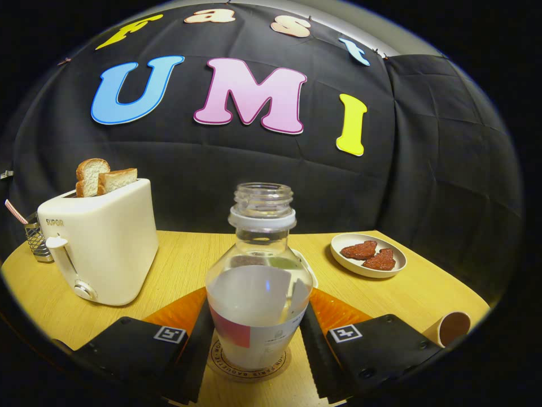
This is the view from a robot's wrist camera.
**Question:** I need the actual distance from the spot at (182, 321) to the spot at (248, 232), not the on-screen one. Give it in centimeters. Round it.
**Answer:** It's about 7 cm.

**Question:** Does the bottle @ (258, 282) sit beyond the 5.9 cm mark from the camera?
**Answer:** Yes.

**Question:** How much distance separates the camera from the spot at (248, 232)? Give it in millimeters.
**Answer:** Around 87 mm.

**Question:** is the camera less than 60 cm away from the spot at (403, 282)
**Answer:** Yes.

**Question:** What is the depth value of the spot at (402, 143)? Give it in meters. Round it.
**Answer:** The depth is 0.73 m.

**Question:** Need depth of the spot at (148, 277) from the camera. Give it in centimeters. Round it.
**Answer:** Around 23 cm.

